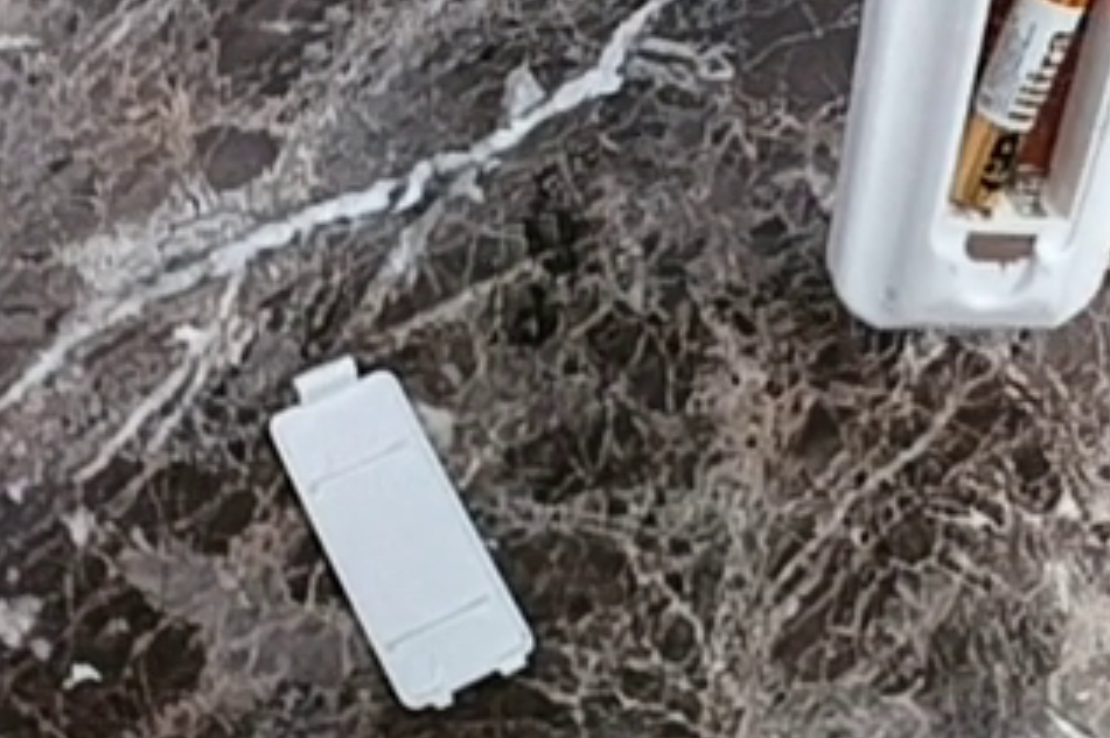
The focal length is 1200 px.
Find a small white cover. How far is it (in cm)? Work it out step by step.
Position in the image: (418, 575)
Edge pixels: (312, 371), (475, 684)
Span in pixels = sqrt((475 - 312)^2 + (684 - 371)^2) = 353 px
Physical span: about 6.0 cm
Depth = focal length * physical span / span in pixels = 1200 * 6.0 / 353 = 20.4 cm
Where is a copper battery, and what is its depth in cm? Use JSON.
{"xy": [1034, 40], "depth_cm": 16.5}
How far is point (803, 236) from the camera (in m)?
0.239
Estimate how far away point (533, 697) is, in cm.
19.1
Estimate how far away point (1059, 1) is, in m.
0.160
